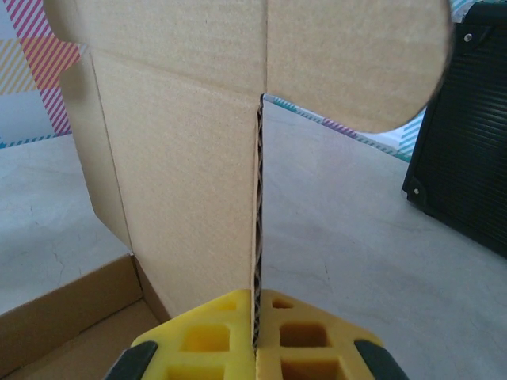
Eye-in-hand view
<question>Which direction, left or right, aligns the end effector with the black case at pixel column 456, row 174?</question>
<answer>right</answer>
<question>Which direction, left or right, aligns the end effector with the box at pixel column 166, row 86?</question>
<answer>left</answer>
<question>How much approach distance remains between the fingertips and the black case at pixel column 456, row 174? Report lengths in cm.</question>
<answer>22.1 centimetres</answer>
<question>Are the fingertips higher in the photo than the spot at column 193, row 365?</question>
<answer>yes</answer>
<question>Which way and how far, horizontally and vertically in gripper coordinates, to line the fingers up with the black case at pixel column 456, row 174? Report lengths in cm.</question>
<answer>20.7 centimetres right and 5.1 centimetres down</answer>
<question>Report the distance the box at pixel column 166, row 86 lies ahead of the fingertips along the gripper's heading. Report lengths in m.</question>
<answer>0.046 metres</answer>
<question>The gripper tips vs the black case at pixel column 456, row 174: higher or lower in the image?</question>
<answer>lower</answer>
